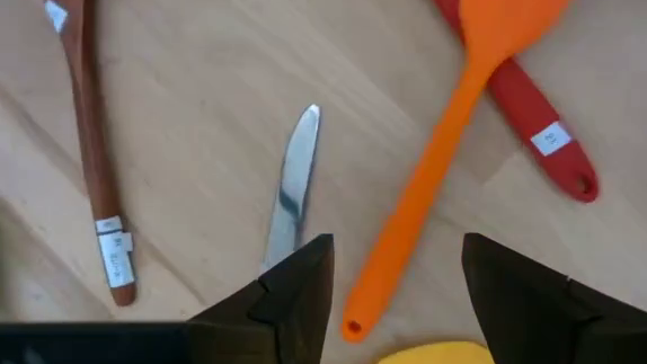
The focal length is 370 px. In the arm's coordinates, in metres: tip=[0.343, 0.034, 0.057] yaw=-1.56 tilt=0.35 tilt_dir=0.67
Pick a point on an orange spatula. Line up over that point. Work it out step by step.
Orange spatula: pixel (452, 139)
Where the gripper would land: (413, 219)
Gap right in the image ~ 0.016 m
Gap up in the image ~ 0.035 m
Image right, in the arm's axes = (cos(yaw), sin(yaw)) = (cos(-1.56), sin(-1.56)) = (0.011, -1.000)
Image up, in the arm's axes = (-sin(yaw), cos(yaw)) = (1.000, 0.011)
Move = gap right * image right + gap up * image up = 0.016 * (0.011, -1.000) + 0.035 * (1.000, 0.011) = (0.035, -0.016) m
Target = tip + move = (0.343, 0.034) + (0.035, -0.016) = (0.378, 0.018) m
Length of the move = sqrt(0.035**2 + (-0.016)**2) = 0.038 m
Already lined up (within 0.02 m)? 0.038 >= 0.02, so no
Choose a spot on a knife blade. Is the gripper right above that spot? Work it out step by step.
Knife blade: pixel (291, 190)
Where the gripper would land: (413, 219)
Gap right in the image ~ -0.060 m
Gap up in the image ~ 0.012 m
Image right, in the arm's axes = (cos(yaw), sin(yaw)) = (cos(-1.56), sin(-1.56)) = (0.011, -1.000)
Image up, in the arm's axes = (-sin(yaw), cos(yaw)) = (1.000, 0.011)
Move = gap right * image right + gap up * image up = -0.060 * (0.011, -1.000) + 0.012 * (1.000, 0.011) = (0.011, 0.060) m
Target = tip + move = (0.343, 0.034) + (0.011, 0.060) = (0.354, 0.094) m
Length of the move = sqrt(0.011**2 + 0.060**2) = 0.061 m
Lined up (within 0.02 m)? 0.061 >= 0.02, so no
